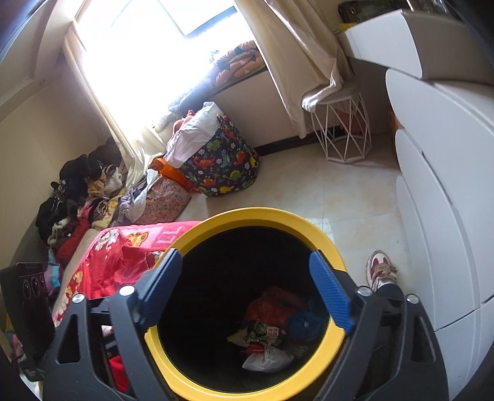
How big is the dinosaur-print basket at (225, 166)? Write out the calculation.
True size ≈ 50.4 cm
Edge pixels: (203, 192), (243, 139)
Apparent size = √((243 - 203)² + (192 - 139)²) = 66 px
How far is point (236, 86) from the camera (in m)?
1.187
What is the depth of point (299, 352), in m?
0.246
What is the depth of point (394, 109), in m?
0.394
